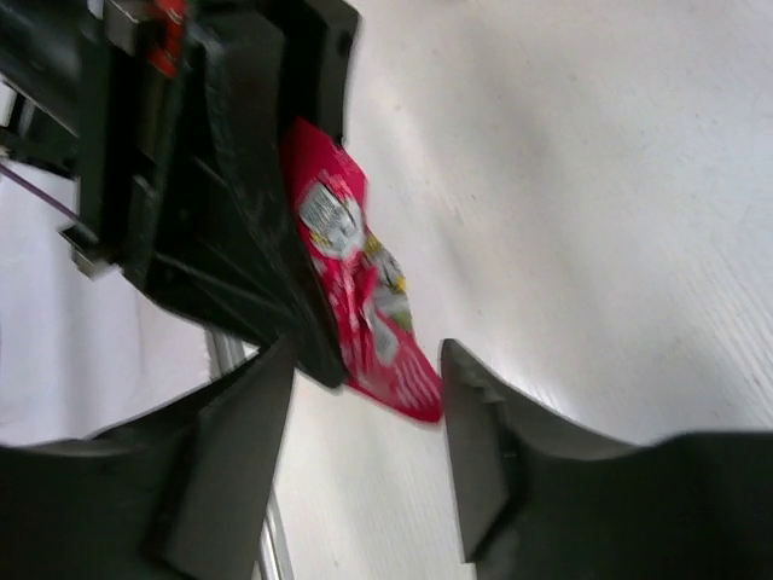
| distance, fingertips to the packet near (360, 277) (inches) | 1.0 |
